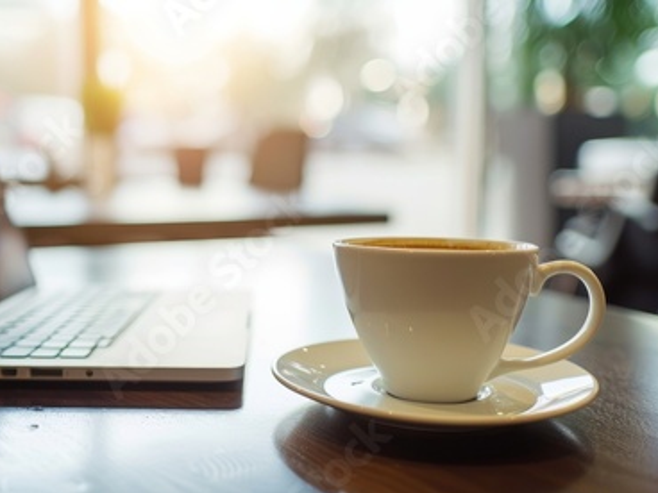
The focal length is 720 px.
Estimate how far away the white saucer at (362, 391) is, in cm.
42.1
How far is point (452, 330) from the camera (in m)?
0.40
